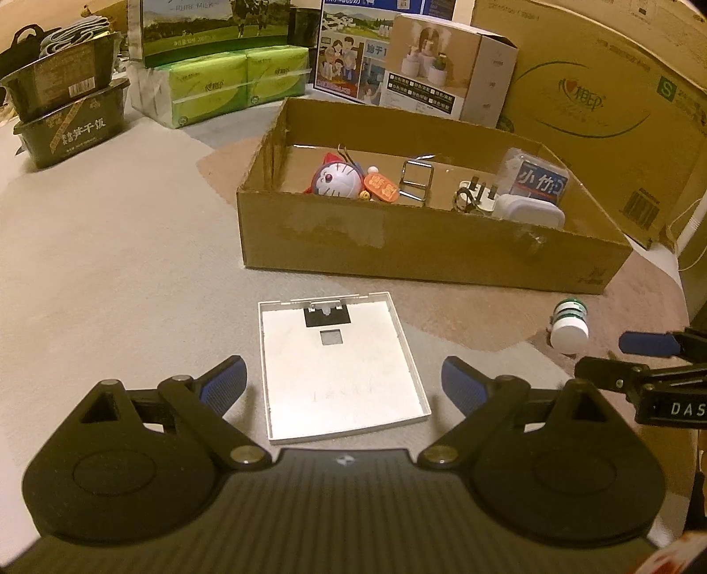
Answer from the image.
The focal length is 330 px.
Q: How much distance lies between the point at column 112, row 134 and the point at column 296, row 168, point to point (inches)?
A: That's roughly 13.0 inches.
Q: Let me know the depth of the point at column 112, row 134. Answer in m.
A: Depth: 0.376 metres.
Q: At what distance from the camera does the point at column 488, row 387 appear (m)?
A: 0.095 metres from the camera.
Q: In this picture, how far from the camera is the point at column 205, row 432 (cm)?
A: Approximately 6.5 centimetres.
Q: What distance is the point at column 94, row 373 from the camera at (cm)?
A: Around 15.2 centimetres.
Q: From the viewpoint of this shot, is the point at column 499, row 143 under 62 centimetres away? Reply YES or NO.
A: YES.
